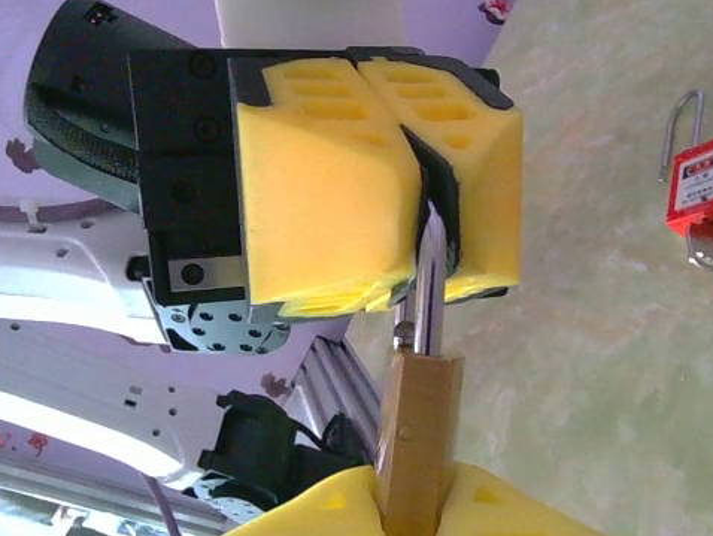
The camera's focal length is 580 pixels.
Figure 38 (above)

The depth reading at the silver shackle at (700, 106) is 13 inches.
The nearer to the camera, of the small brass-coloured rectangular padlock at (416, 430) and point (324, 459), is the small brass-coloured rectangular padlock at (416, 430).
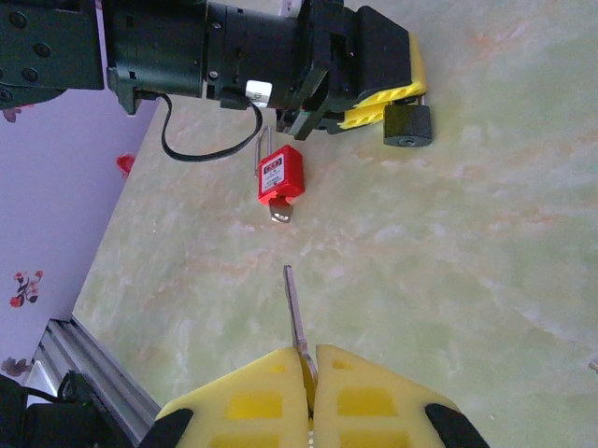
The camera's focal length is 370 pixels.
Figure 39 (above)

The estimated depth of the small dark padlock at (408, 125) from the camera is 10 inches.
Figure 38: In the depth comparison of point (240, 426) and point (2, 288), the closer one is point (2, 288).
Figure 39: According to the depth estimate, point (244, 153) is 16 inches from the camera.
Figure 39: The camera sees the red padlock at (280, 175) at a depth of 13 inches.
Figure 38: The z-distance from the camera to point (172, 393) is 18 inches.
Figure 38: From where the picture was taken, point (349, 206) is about 3 inches away.
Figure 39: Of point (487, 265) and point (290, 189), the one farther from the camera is point (290, 189).
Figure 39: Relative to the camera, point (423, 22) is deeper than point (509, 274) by 4 inches.
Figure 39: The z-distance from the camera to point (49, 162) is 25 inches.
